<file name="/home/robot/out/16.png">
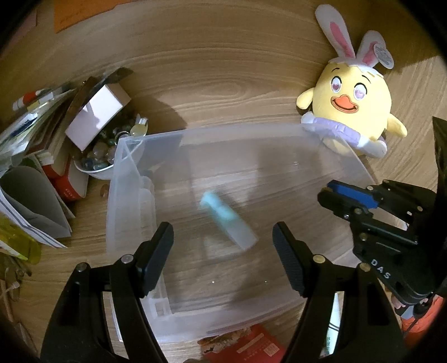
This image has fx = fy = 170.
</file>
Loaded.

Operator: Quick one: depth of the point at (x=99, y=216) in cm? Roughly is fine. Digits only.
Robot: 17
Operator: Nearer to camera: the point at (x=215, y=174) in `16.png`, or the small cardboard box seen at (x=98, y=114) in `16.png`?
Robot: small cardboard box seen at (x=98, y=114) in `16.png`
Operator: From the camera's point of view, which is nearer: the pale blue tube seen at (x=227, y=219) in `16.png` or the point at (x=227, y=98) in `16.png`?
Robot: pale blue tube seen at (x=227, y=219) in `16.png`
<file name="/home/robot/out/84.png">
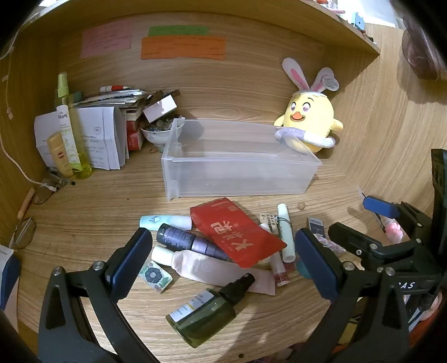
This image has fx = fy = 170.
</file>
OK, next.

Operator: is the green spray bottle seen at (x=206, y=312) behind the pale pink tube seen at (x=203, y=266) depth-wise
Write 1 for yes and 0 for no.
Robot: 0
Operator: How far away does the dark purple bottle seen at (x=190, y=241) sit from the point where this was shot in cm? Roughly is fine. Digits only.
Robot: 18
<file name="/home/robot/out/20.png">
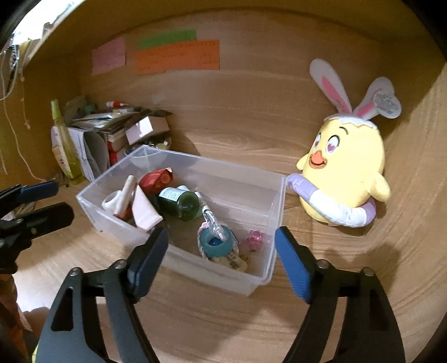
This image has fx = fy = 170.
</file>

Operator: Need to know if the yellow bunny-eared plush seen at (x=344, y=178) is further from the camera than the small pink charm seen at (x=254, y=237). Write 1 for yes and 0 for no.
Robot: 0
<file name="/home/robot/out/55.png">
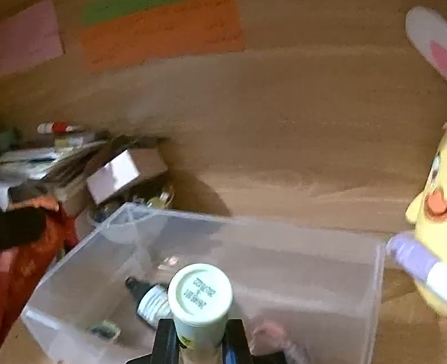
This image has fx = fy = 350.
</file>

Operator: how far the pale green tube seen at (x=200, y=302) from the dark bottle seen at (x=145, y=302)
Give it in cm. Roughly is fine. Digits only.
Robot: 21
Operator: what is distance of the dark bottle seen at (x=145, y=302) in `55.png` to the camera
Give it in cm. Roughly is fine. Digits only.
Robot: 27
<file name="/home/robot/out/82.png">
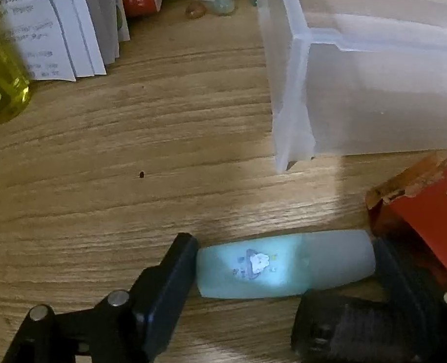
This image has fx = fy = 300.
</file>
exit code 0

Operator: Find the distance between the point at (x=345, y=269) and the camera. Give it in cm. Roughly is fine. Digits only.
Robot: 10
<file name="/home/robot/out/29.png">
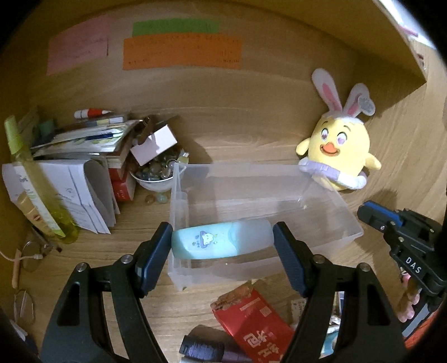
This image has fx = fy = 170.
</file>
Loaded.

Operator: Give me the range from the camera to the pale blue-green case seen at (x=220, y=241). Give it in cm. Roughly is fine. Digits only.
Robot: 11
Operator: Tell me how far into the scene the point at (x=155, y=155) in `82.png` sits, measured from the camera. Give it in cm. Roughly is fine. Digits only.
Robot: 16
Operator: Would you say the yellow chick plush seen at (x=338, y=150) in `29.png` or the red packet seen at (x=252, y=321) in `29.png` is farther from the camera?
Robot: yellow chick plush
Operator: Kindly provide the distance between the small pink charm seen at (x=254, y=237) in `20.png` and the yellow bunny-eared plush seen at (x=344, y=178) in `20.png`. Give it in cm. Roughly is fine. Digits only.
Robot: 15
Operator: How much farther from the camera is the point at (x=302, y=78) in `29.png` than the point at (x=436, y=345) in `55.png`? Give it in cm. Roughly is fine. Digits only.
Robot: 6
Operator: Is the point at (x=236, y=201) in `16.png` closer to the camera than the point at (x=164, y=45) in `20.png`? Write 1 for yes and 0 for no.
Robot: 1
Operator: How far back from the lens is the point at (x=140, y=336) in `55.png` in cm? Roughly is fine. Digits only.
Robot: 29
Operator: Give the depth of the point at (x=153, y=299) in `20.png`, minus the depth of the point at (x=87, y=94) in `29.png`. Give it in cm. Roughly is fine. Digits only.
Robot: -5
